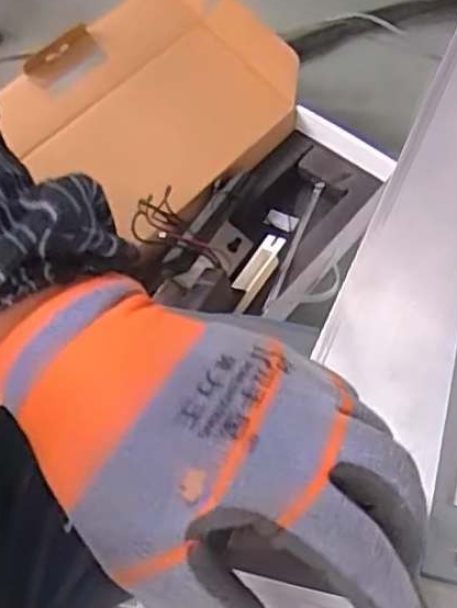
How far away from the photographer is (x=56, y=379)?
247 millimetres

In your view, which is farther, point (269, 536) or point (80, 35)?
point (80, 35)

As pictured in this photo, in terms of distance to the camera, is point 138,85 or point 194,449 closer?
point 194,449

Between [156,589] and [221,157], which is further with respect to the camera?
[221,157]

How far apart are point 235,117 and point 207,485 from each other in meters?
0.98

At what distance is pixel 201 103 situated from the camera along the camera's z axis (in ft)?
3.81

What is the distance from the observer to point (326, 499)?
225 mm

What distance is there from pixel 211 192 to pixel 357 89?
36.1cm

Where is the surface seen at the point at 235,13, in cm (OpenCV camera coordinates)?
(1.4, -43.9, 111.3)

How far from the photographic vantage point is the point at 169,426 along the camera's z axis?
0.23 m

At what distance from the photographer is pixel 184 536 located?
235 mm

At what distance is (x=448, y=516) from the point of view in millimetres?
300

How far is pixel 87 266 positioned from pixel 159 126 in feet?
3.13

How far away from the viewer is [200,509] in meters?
0.23

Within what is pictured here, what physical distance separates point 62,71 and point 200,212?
0.31m

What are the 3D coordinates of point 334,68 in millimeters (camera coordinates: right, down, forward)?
(191, -420, 1285)

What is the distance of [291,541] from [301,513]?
0.036ft

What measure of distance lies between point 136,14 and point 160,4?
4.8 cm

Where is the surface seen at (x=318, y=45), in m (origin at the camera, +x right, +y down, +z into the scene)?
(0.168, -0.476, 1.333)

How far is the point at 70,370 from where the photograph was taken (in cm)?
24.6

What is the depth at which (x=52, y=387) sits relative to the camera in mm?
246

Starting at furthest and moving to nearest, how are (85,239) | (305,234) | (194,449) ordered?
(305,234) > (85,239) > (194,449)

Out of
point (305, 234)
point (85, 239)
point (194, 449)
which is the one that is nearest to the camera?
point (194, 449)
